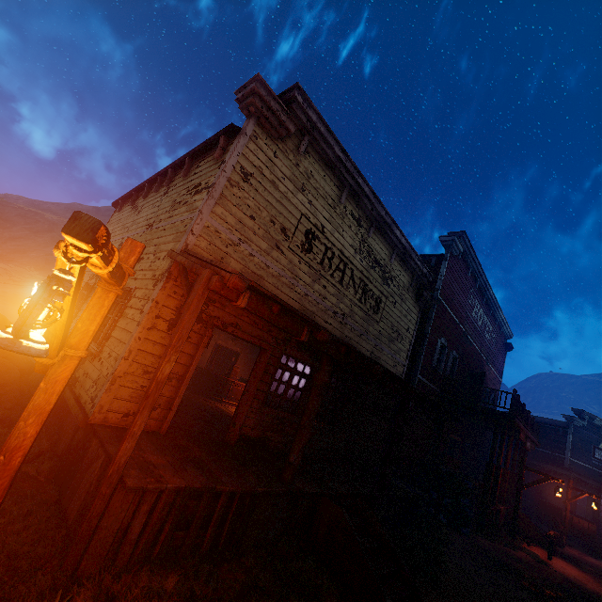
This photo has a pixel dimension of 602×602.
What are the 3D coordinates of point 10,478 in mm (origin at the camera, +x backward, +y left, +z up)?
(-2373, 2288, -1398)

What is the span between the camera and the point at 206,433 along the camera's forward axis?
22.4 ft

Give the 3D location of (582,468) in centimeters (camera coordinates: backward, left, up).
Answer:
(-2314, -2166, -1291)

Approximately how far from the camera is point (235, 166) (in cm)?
631

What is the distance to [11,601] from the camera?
2.65m

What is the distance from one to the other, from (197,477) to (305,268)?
5.23m

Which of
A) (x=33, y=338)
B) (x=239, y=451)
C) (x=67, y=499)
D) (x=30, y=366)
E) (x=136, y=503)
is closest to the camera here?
(x=33, y=338)

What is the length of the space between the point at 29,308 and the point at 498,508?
58.7 ft

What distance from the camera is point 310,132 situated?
7531 mm

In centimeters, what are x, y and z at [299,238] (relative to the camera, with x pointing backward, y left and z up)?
(-772, 4, 160)

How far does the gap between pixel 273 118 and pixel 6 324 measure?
7.71m

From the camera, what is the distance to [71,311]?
2246 millimetres

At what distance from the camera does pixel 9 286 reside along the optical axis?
814 inches

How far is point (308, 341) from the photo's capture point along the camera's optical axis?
5188 mm

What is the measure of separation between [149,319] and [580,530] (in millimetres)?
25253

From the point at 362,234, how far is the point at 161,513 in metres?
8.44

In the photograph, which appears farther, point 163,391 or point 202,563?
point 163,391

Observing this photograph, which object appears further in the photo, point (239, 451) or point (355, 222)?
point (355, 222)

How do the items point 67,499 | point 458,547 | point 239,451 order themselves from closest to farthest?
point 67,499 < point 239,451 < point 458,547

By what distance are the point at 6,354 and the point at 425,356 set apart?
14.4m

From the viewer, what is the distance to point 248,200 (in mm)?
6594

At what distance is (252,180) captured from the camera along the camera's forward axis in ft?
21.7

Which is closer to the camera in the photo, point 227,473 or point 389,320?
point 227,473
